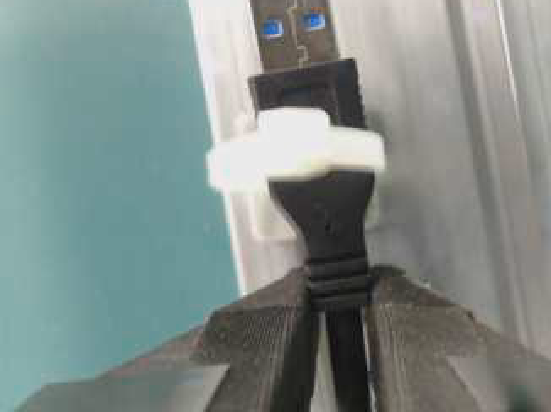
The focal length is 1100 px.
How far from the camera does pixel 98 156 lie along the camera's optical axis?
0.213m

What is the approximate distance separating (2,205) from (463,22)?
0.095 m

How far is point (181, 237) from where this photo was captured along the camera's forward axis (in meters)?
0.210

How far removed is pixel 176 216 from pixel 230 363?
10.8cm

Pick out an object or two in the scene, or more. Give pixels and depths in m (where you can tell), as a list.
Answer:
- silver rail [477, 97]: 0.181 m
- cable [333, 218]
- whitish ring [293, 161]

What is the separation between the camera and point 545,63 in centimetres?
18.2

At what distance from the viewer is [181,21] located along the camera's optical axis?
21.2cm

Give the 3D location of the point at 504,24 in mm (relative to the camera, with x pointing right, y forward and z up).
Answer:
(38, 182, 30)

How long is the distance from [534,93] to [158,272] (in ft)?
0.257

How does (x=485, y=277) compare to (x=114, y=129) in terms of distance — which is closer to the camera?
(x=485, y=277)

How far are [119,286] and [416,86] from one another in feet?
0.230

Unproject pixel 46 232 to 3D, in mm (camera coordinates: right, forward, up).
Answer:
(-44, 214, -5)

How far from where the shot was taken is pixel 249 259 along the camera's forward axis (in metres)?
0.189

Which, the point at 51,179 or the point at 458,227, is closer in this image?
the point at 458,227

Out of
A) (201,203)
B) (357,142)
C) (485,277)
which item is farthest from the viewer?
(201,203)

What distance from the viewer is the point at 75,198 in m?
0.214

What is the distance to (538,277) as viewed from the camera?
0.178 metres

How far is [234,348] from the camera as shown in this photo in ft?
0.363
